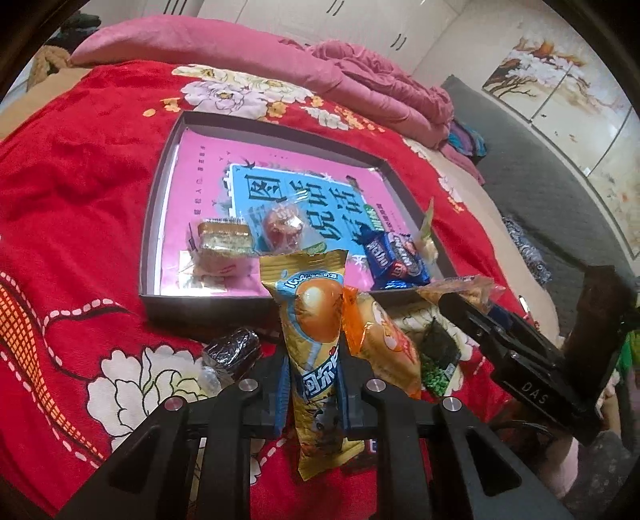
Tell me whether the wrapped cake slice located at (224, 239) is closer to the camera than the tall gold egg-picture snack packet located at (315, 320).
1: Yes 2: No
2
Looking at this photo, what's the depth of point (521, 279)?
1: 59 cm 2: 105 cm
1
The dark wrapped brownie located at (232, 352) is how far from the tall gold egg-picture snack packet located at (315, 320)?
1: 3 cm 2: 2 cm 3: 6 cm
3
How far back from the lens is the shallow grey box located at (208, 298)?
1: 8 cm 2: 4 cm 3: 12 cm 4: 5 cm
3
What's the depth of the round pastry located at (282, 228) in this frame?
1: 17 cm 2: 25 cm
1
Tell me how far into the scene the dark wrapped brownie located at (232, 352) sits, measured from the camera.
1: 12 cm 2: 7 cm 3: 4 cm
1
